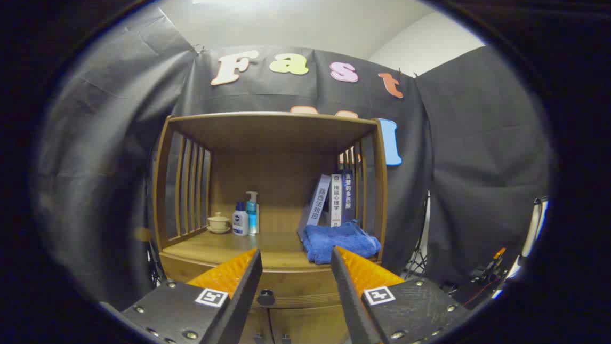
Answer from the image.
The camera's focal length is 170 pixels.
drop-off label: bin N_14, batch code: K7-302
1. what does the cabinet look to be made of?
It seems to be made of light-coloured wood.
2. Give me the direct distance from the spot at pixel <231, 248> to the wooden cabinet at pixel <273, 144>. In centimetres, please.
41.1
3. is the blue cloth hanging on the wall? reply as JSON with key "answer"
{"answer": "no"}
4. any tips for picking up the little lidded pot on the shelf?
Grip it gently around the body and keep it upright so the lid doesn't slide off.
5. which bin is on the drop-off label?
bin N_14
